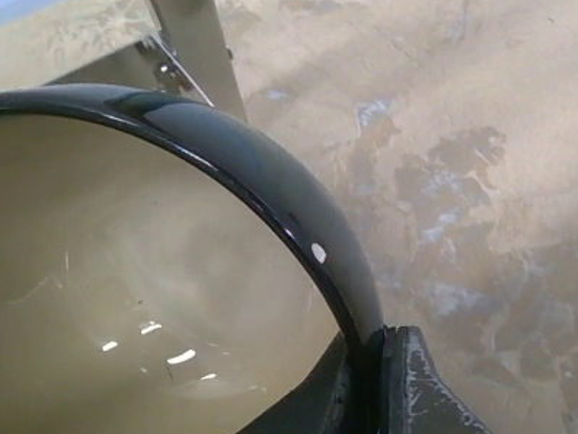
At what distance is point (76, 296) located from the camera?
0.171 metres

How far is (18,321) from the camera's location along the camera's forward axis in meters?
0.169

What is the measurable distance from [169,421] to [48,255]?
0.168ft

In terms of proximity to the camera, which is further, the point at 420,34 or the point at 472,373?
the point at 420,34

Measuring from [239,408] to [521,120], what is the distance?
0.667 feet

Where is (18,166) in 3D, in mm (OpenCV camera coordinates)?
(-58, -11, 153)

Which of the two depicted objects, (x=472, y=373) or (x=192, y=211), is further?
(x=472, y=373)

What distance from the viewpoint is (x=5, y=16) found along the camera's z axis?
0.356 metres

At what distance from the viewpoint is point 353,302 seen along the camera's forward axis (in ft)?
0.396

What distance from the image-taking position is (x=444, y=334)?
25.3cm

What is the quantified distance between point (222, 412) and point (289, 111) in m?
0.175

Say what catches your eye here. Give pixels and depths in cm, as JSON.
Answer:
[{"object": "tan bowl", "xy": [80, 274], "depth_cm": 16.9}]

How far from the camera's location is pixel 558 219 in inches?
10.57

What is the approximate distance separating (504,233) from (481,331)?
0.047 metres

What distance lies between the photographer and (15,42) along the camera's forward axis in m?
0.343

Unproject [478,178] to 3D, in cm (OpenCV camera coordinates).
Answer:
(8.8, -1.8, 28.2)

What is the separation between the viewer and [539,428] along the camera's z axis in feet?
0.760
